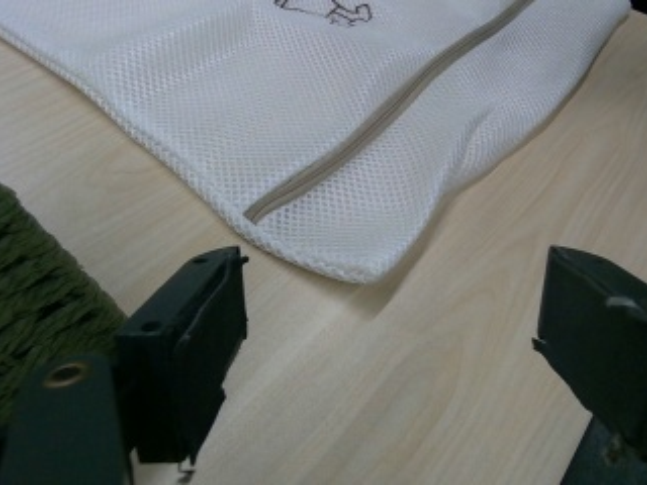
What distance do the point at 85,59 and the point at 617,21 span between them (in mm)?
403

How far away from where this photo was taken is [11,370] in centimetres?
13.3

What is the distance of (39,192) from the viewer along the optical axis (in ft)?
0.76

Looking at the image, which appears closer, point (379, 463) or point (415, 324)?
point (379, 463)

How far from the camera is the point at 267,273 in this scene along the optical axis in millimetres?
210

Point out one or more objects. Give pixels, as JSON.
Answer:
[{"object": "white mesh laundry bag", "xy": [336, 130]}]

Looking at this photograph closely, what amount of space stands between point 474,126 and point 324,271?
0.14 metres

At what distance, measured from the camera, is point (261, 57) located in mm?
299

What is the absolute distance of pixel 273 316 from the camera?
196 millimetres

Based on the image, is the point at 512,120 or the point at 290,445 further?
the point at 512,120

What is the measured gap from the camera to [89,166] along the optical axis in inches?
9.62

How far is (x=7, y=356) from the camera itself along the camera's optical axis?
0.13 meters

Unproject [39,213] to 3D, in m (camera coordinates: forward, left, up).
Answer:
(0.225, 0.139, 0.014)

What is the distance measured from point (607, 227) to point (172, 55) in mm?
281

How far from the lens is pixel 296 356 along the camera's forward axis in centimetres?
18.5

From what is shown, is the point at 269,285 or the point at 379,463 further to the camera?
the point at 269,285

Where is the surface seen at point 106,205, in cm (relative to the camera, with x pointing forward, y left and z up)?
(23.0, 10.9, 1.9)

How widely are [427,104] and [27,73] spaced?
0.25 meters
